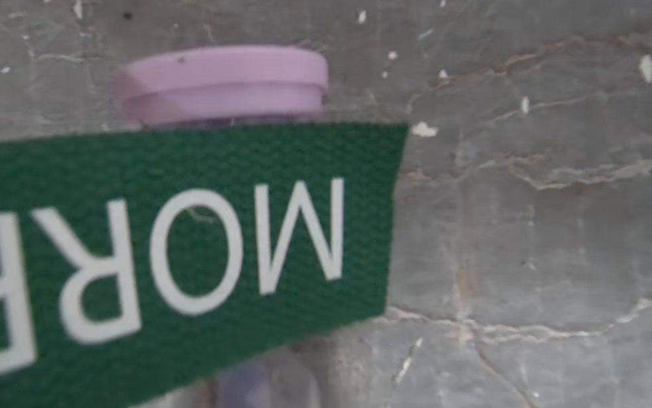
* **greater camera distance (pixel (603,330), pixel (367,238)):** Pixel (603,330)
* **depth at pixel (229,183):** 7.0 centimetres
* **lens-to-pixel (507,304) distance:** 13.5 centimetres
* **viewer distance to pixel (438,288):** 13.1 centimetres
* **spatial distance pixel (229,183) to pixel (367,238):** 3.2 centimetres
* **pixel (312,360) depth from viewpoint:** 12.5 centimetres
